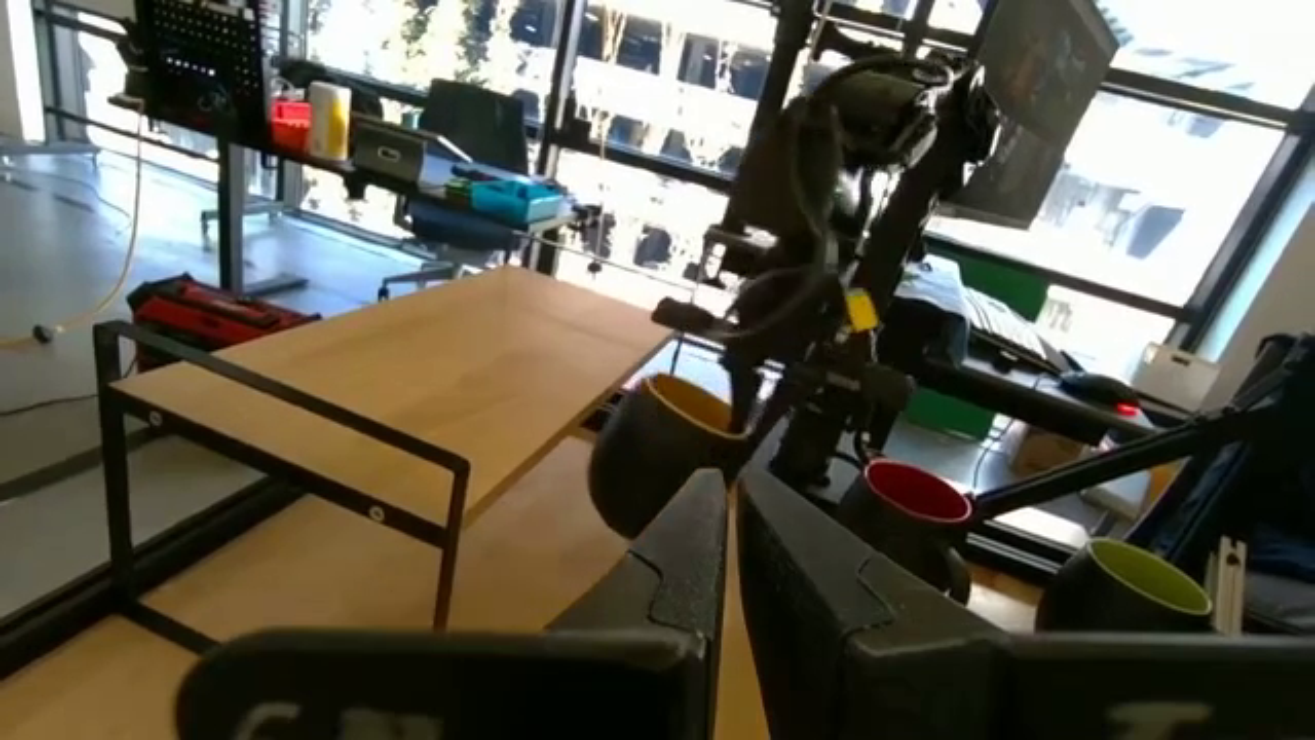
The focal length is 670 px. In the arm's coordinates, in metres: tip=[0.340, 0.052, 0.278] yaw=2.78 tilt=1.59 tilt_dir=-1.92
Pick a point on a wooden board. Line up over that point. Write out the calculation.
Wooden board: at (481, 360)
Spot straight below the gripper: below the picture
Error right in the picture: about -0.111 m
Error up in the picture: about 0.342 m
Picture right, in the arm's axes = (cos(yaw), sin(yaw)) = (cos(2.78), sin(2.78)) = (-0.935, 0.354)
Picture up, in the arm's axes = (-sin(yaw), cos(yaw)) = (-0.354, -0.935)
Move = error right * picture right + error up * picture up = -0.111 * (-0.935, 0.354) + 0.342 * (-0.354, -0.935) = (-0.017, -0.359) m
Target = tip + move = (0.340, 0.052) + (-0.017, -0.359) = (0.323, -0.307) m
Distance to move = sqrt((-0.017)^2 + (-0.359)^2) = 0.359 m
Lined up before moving (within 0.02 m)? 0.359 >= 0.02, so no
